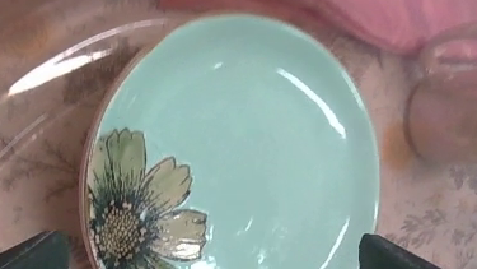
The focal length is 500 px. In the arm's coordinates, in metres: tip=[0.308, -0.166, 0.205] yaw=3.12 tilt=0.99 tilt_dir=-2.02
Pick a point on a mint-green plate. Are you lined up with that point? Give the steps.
Mint-green plate: pixel (230, 198)
Where the gripper would land if it went straight down: (96, 219)
Gap right in the picture ≈ 0.084 m
Gap up in the picture ≈ 0.009 m
Picture right, in the arm's axes = (cos(yaw), sin(yaw)) = (cos(3.12), sin(3.12)) = (-1.000, 0.022)
Picture up, in the arm's axes = (-sin(yaw), cos(yaw)) = (-0.022, -1.000)
Move = gap right × picture right + gap up × picture up = 0.084 × (-1.000, 0.022) + 0.009 × (-0.022, -1.000) = (-0.084, -0.007) m
New position = tip + move = (0.308, -0.166) + (-0.084, -0.007) = (0.224, -0.173) m
Distance to move = √((-0.084)² + (-0.007)²) = 0.084 m
Lined up (within 0.02 m)? 0.084 ≥ 0.02, so no
